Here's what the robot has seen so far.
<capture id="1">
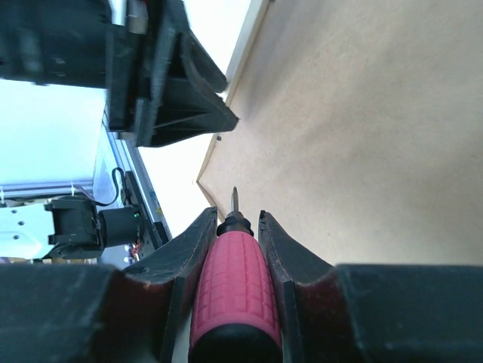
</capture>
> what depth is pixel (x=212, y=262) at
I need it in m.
0.082 metres
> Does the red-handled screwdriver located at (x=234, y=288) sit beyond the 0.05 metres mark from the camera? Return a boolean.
true
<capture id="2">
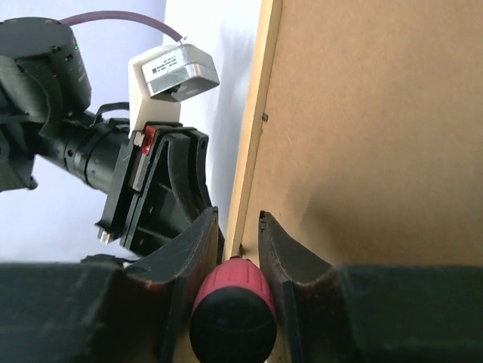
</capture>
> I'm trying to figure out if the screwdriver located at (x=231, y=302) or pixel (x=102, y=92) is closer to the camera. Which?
the screwdriver located at (x=231, y=302)
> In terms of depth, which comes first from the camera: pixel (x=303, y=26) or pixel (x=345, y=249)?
pixel (x=345, y=249)
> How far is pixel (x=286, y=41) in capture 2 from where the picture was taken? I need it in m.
0.169 metres
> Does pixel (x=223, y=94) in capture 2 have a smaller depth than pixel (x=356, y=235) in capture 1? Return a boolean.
false
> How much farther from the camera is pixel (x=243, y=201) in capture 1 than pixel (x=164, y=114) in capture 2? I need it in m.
0.049 metres
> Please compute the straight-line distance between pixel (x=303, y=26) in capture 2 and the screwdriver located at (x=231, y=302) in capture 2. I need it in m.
0.142 metres
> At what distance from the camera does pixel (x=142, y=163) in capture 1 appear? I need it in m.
0.517 metres
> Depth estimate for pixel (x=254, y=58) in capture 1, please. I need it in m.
0.254 metres
